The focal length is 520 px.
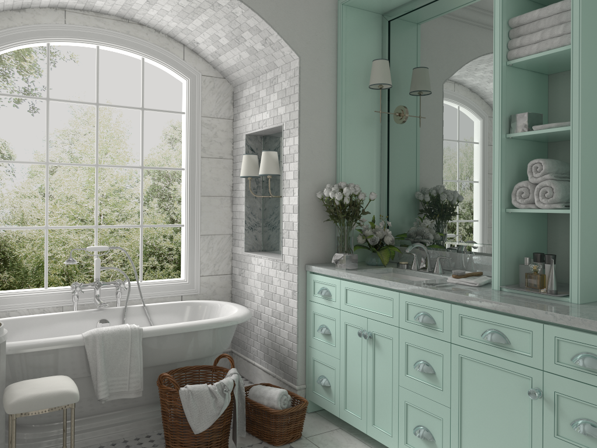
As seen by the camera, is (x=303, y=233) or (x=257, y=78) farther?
(x=257, y=78)

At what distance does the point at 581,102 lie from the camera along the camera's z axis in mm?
2479

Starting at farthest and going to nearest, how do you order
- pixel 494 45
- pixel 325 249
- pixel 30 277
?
pixel 30 277 → pixel 325 249 → pixel 494 45

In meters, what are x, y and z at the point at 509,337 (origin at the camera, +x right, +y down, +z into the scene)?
(1.01, 0.65, 2.48)

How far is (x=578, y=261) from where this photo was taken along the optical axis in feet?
8.15

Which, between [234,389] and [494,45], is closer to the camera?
[494,45]

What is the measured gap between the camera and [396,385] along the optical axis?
3140mm

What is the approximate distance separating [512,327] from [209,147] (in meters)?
3.26

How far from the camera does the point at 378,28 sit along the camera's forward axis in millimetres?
4330

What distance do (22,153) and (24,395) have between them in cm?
690

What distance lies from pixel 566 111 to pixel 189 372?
9.62ft

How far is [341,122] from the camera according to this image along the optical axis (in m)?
4.13

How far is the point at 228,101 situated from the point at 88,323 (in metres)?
2.35

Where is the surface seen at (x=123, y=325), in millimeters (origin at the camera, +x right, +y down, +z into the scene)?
(-1162, 821, 3436)

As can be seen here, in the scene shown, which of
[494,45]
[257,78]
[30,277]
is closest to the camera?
[494,45]

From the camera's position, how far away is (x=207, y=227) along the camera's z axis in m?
4.88

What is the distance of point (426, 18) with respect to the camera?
3.94 metres

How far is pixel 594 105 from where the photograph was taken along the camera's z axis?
2.54 meters

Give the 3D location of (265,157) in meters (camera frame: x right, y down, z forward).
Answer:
(-0.27, -0.37, 4.25)

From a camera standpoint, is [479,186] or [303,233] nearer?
[479,186]

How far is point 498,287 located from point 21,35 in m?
3.93

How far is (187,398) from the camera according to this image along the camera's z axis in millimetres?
3094

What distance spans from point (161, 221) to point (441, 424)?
25.5 feet
